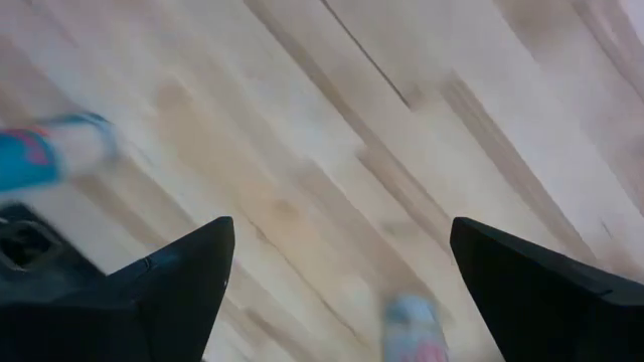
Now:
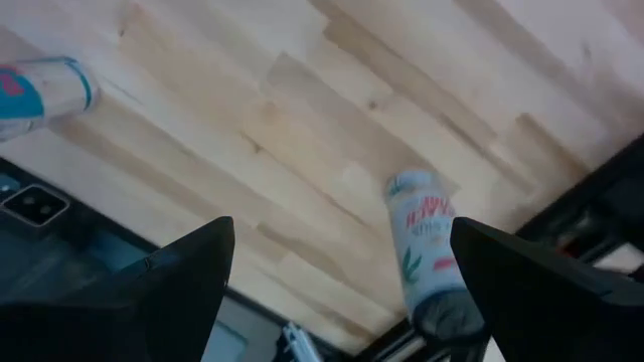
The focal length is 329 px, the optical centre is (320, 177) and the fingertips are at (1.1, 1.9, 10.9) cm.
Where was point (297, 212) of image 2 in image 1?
[289, 306]
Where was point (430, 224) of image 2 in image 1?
out of view
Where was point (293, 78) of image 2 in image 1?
[317, 187]
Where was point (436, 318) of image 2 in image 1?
out of view
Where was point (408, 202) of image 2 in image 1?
[404, 342]
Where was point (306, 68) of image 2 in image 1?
[329, 179]
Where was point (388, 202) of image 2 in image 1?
[384, 321]
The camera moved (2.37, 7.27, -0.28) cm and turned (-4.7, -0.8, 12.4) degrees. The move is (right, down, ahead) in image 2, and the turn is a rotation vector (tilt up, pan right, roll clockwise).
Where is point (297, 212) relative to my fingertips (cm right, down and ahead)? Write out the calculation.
Match in image 1: (289, 306)
Lens distortion: small
With the camera's turn undone = (289, 306) rotated by (4.7, 0.8, -12.4) degrees = (319, 279)
Shift in y = 279 - 212 = 67 px
Pixels from centre = 279 - 177 = 102 px
Depth = (focal length * move down - pixels from centre * move ahead) / shift = (329 * 7.27 - 102 * (-0.28)) / 67 = (2391.83 - (-28.56)) / 67 = 2420.39 / 67 = 36.1 cm
Right of the camera = (x - centre x) * depth / focal length = (297 - 320) * 36.1 / 329 = -2.5 cm
Down from the camera = (y - centre y) * depth / focal length = (212 - 177) * 36.1 / 329 = 3.8 cm
Offset = (right, down, depth) - fingertips = (-2.5, 3.8, 36.1) - (1.1, 1.9, 10.9) = (-3.6, 1.9, 25.2) cm
Between the fingers? no
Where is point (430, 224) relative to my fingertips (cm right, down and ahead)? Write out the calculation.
Match in image 1: out of view, so can't triangulate
Depth by eye ~ 23.6 cm
Right of the camera = (x - centre x) * depth / focal length = (430 - 320) * 23.6 / 329 = 7.9 cm
Down from the camera = (y - centre y) * depth / focal length = (224 - 177) * 23.6 / 329 = 3.4 cm
Offset = (right, down, depth) - fingertips = (7.9, 3.4, 23.6) - (1.1, 1.9, 10.9) = (6.8, 1.5, 12.7) cm
Between the fingers? no
